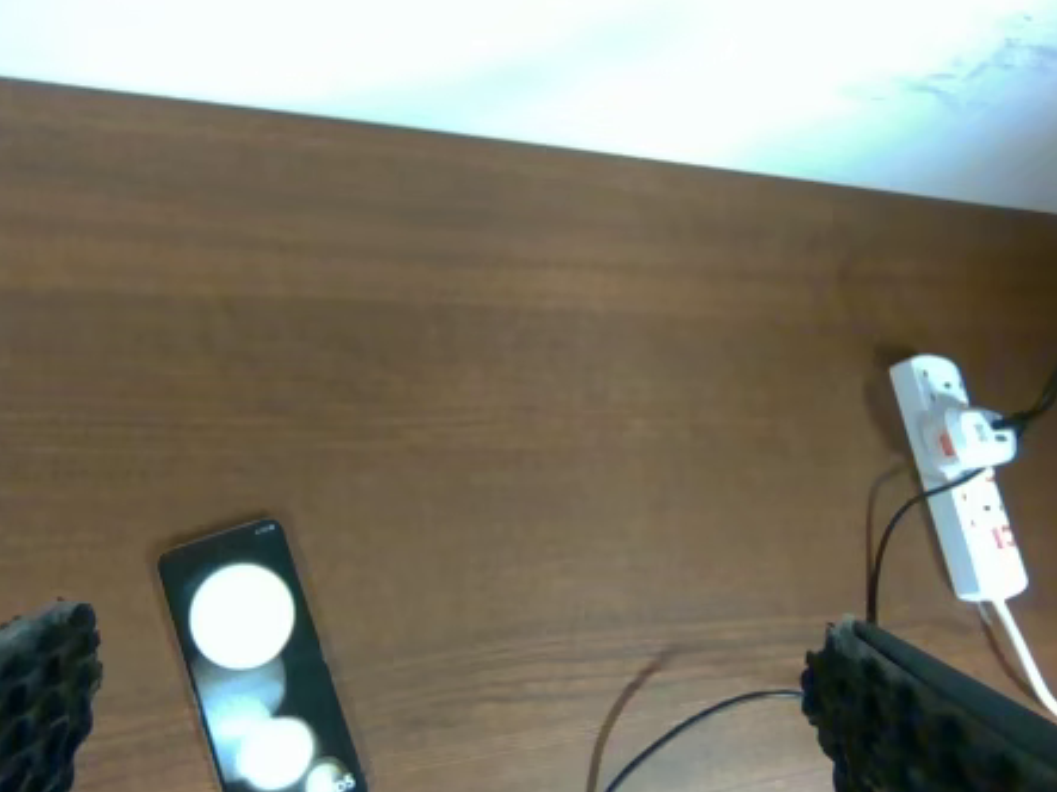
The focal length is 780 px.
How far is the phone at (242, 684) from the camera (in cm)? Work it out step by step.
Real size ≈ 7.0 cm
Endpoints: (196, 700), (323, 658)
Size in the image = √((323 - 196)² + (700 - 658)²) = 134 px
Distance = focal length · real size / size in the image = 780 · 7.0 / 134 = 40.7 cm
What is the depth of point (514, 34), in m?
0.526
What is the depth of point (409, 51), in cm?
52.8
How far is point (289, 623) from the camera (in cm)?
43.9
